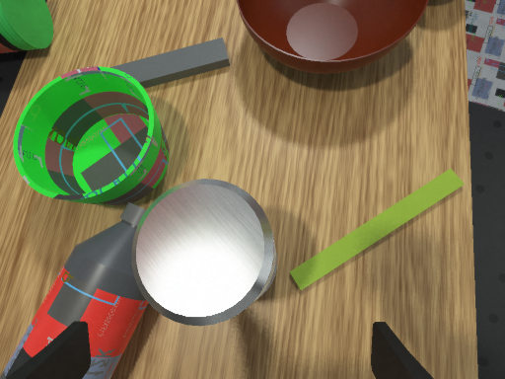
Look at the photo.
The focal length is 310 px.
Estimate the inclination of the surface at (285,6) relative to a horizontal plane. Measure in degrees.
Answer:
33°
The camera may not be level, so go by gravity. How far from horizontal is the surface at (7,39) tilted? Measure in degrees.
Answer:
89°
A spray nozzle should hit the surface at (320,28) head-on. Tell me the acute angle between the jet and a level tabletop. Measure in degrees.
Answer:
90°
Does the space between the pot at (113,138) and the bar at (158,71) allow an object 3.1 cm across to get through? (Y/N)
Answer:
N
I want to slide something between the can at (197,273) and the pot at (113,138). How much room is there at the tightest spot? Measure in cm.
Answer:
5.6 cm
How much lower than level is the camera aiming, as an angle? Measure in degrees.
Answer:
73°
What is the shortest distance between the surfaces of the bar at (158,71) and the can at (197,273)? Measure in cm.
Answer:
15.2 cm
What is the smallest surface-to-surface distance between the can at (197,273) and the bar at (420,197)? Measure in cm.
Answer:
1.0 cm
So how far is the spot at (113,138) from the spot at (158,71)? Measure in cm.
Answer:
7.7 cm
